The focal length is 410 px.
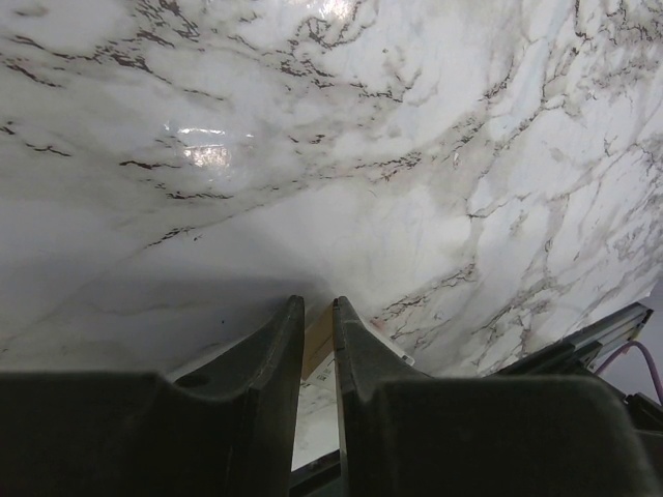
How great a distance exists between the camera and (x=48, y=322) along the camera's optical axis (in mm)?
100

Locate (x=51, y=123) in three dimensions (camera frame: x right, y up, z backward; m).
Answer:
(-0.057, 0.026, -0.081)

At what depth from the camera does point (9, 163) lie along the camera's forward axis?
0.081 meters

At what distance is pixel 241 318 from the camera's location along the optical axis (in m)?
0.139

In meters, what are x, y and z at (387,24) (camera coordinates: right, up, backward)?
(0.016, 0.067, -0.117)

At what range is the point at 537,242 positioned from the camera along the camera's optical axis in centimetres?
26.2

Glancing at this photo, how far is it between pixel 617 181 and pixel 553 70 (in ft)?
0.543

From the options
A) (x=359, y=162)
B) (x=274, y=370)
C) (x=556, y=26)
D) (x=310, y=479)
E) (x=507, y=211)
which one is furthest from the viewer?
(x=310, y=479)

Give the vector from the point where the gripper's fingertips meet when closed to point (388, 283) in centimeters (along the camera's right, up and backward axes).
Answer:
(3.1, 0.5, -3.3)

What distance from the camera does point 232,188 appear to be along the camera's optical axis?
113mm

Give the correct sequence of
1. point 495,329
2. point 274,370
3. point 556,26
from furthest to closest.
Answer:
point 495,329 > point 556,26 > point 274,370

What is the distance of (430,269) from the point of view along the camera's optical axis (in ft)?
0.648

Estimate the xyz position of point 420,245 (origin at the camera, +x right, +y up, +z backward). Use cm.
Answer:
(3.8, 0.3, -18.2)

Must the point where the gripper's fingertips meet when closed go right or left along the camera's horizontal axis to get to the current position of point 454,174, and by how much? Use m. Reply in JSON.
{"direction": "right", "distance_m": 0.057}

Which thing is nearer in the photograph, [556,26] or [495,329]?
[556,26]

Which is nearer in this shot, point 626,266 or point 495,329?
point 495,329

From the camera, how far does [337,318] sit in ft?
0.395

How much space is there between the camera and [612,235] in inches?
14.01

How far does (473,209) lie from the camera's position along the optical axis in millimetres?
194

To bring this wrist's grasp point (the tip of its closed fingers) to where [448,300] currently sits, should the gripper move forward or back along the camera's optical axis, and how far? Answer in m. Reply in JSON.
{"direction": "forward", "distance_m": 0.076}

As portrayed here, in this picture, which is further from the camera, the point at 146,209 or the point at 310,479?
the point at 310,479

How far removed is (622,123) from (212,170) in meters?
0.264

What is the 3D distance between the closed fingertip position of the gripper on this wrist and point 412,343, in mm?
96

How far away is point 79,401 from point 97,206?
7.4cm

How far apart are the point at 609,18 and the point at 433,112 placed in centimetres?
11.4

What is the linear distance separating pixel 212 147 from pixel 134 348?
64mm

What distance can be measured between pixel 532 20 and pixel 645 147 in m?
0.213
